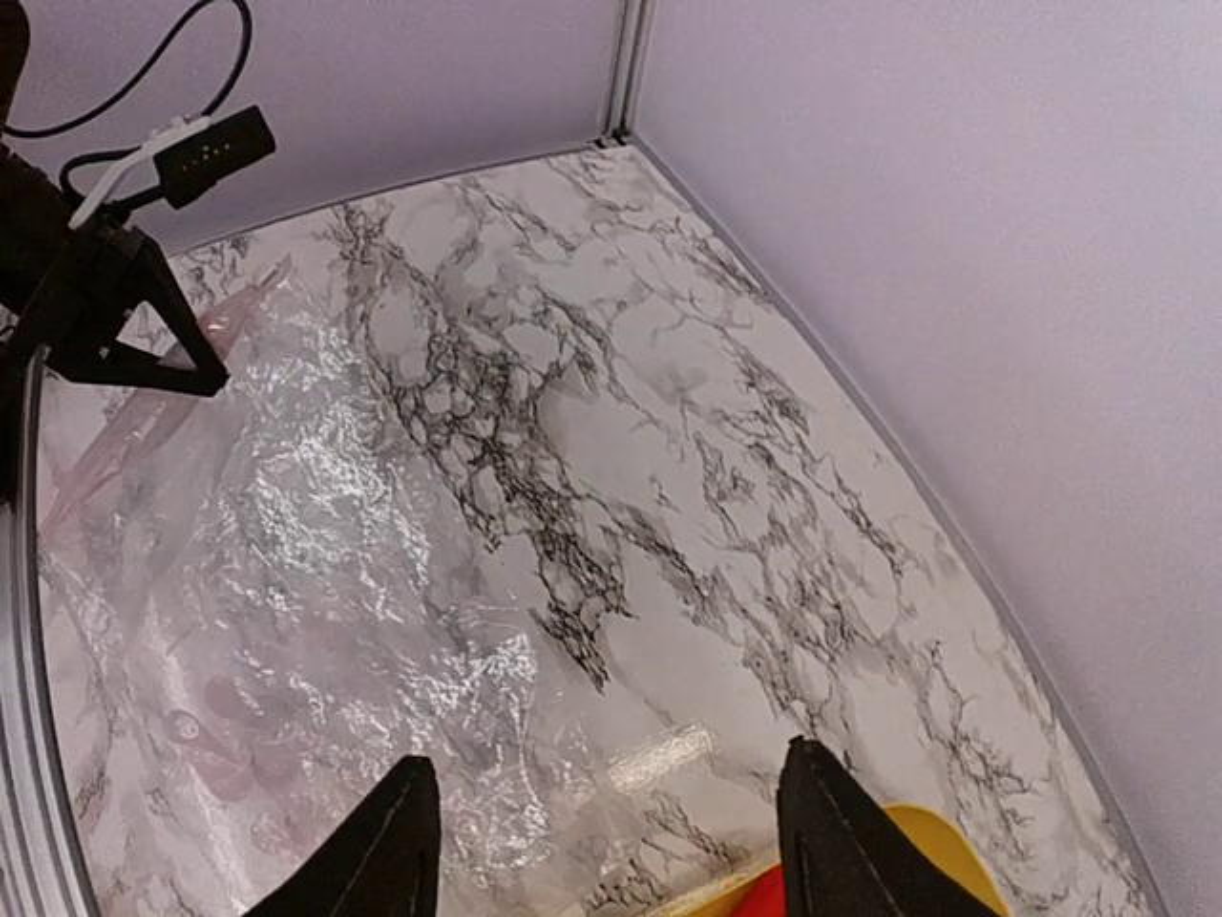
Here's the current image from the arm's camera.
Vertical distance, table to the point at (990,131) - 26.3cm
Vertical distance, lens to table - 42.3cm
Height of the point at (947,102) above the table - 25.9cm
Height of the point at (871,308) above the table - 6.2cm
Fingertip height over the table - 31.7cm
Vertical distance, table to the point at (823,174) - 12.7cm
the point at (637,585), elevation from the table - 0.0cm
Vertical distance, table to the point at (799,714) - 0.0cm
